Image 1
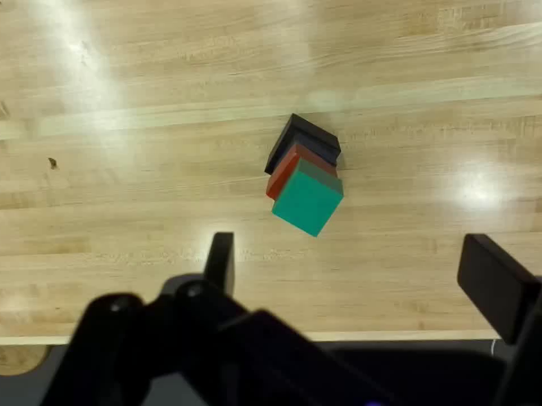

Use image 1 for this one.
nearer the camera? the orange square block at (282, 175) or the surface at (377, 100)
The orange square block at (282, 175).
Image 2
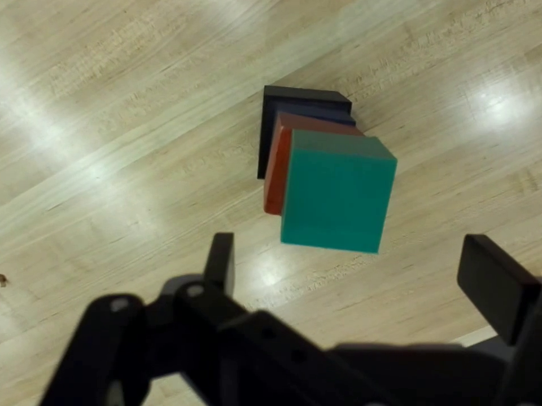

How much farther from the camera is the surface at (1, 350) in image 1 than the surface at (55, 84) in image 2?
0.509 m.
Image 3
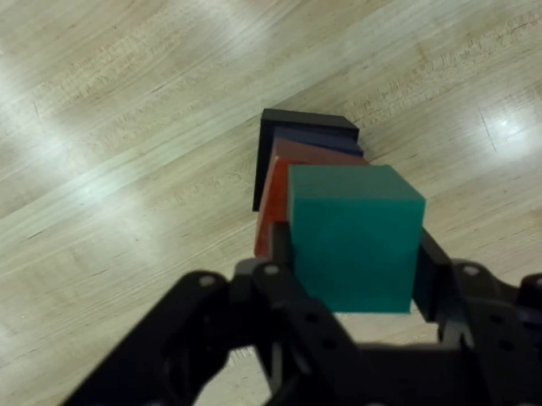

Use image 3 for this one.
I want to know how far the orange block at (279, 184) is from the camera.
0.185 m.
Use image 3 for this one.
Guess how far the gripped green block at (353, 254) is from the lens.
0.145 m.
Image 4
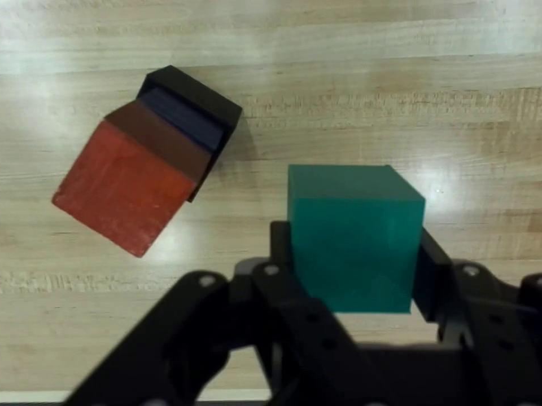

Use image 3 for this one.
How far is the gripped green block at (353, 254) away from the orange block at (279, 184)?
0.054 m.
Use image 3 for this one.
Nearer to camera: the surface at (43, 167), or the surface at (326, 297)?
The surface at (326, 297).
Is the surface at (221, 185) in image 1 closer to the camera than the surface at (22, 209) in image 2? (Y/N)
N.
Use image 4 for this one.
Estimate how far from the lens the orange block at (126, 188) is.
0.186 m.
